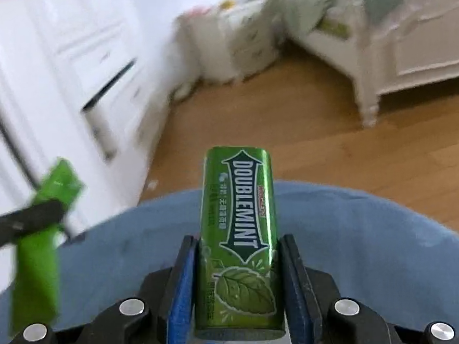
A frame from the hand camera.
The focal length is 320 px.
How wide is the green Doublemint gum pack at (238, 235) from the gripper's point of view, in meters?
Approximately 0.028m.
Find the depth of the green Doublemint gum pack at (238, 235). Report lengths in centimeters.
Approximately 11.4cm.
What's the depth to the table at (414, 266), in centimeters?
Approximately 22.0cm.
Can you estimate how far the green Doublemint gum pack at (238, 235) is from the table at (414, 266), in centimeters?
Approximately 18.4cm.
